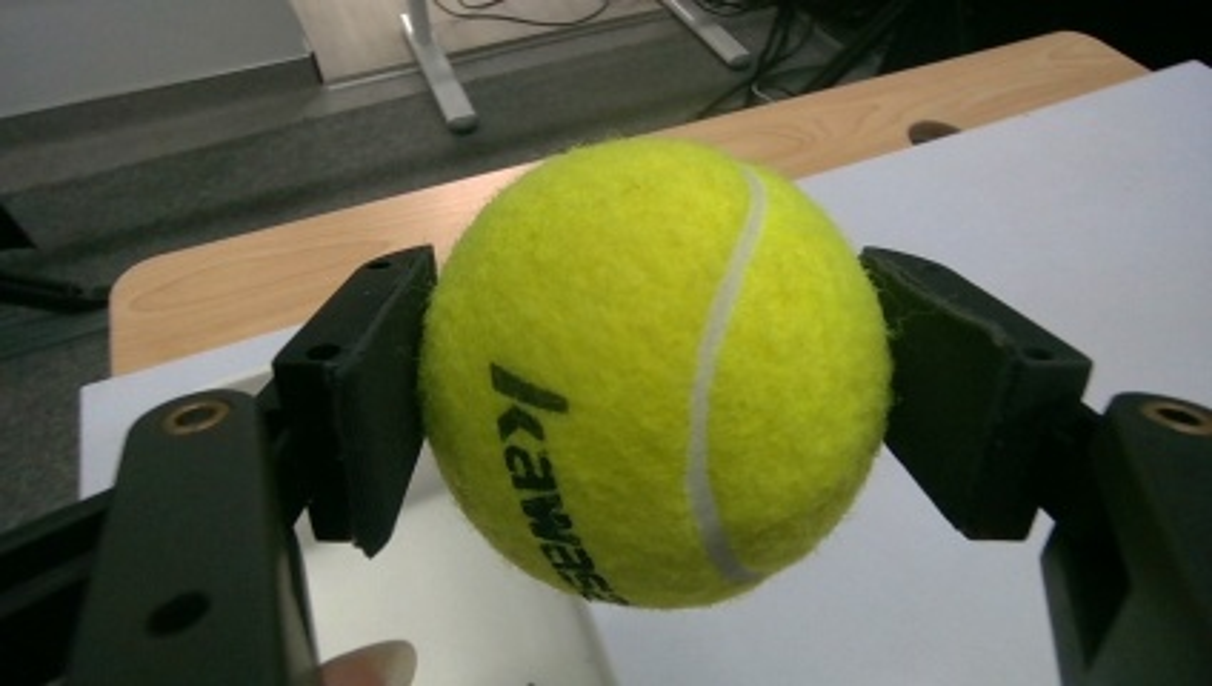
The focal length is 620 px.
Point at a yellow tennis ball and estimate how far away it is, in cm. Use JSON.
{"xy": [658, 364], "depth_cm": 7.0}
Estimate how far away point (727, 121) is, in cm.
45.7
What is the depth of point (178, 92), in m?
1.391
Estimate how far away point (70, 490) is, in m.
0.903
